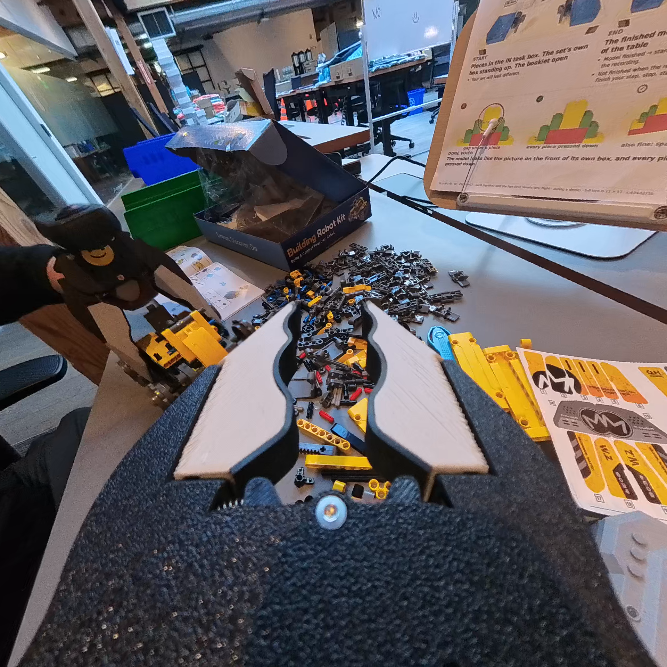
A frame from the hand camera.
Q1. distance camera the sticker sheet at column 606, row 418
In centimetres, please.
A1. 21.0

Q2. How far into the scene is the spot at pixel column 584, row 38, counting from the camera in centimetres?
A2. 29.3

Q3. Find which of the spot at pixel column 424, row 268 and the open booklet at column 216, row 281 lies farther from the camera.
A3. open booklet at column 216, row 281

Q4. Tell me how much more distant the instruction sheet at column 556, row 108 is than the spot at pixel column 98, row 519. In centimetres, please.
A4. 26.3

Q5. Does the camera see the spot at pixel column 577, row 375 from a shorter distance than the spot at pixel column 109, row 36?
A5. yes

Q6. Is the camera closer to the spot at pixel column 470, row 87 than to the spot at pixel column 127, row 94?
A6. yes

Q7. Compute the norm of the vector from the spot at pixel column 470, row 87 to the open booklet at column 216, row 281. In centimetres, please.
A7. 46.3

